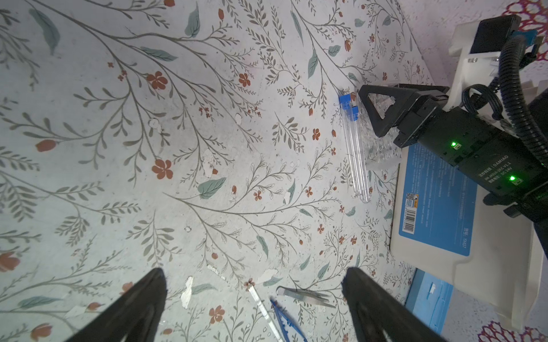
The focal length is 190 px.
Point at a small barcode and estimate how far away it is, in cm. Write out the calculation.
Pixel: (410, 214)
Endpoints: (408, 232), (410, 208)
Apparent size = sqrt((410 - 408)^2 + (232 - 208)^2) = 24 px
True size: about 4.5 cm
Depth = focal length * true size / apparent size = 190 * 4.5 / 24 = 35.6 cm
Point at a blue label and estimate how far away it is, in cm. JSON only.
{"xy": [438, 205], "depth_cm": 34.2}
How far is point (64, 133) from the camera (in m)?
0.146
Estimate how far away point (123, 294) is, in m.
0.071
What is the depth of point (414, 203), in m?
0.374
